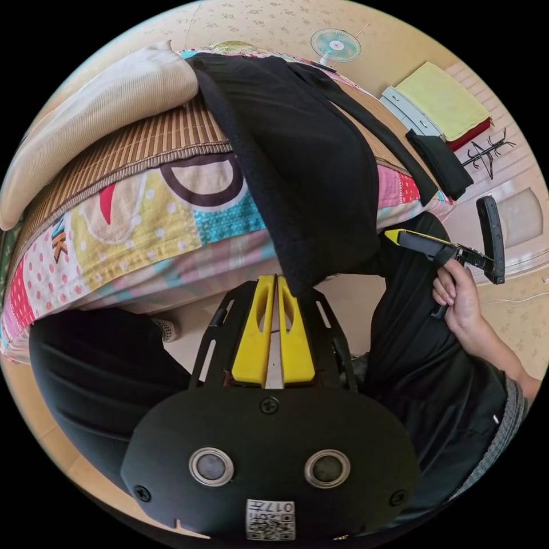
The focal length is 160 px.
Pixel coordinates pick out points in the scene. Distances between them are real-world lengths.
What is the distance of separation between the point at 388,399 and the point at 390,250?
14.16 inches

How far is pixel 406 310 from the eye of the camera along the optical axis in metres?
0.26

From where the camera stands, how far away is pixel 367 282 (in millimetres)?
1019

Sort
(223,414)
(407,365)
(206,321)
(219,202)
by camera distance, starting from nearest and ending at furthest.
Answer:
(223,414) → (219,202) → (407,365) → (206,321)

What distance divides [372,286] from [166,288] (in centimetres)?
118.0

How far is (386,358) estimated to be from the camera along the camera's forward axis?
249mm

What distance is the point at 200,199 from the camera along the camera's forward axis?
121mm

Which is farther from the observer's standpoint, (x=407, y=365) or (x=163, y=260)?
(x=407, y=365)

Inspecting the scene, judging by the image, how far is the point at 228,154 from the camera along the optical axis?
123mm

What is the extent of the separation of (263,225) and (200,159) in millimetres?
92

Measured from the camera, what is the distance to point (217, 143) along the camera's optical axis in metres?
0.12

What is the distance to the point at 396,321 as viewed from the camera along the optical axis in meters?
0.27

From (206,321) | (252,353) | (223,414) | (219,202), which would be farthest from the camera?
(206,321)

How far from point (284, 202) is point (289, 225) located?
1.4 centimetres

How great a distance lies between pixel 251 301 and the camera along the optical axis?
3.83 inches

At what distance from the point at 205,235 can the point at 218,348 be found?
10.6 centimetres

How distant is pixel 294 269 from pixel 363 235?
0.17m

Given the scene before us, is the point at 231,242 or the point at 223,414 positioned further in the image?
the point at 231,242

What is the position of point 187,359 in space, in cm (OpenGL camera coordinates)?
(-43.1, -39.0, -66.2)

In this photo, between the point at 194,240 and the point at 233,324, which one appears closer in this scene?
the point at 233,324

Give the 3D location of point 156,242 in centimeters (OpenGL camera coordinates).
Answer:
(-10.7, 3.3, -12.0)

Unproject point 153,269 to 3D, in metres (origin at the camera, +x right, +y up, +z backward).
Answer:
(-0.122, 0.011, -0.133)

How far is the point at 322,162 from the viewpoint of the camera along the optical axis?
15.6 centimetres
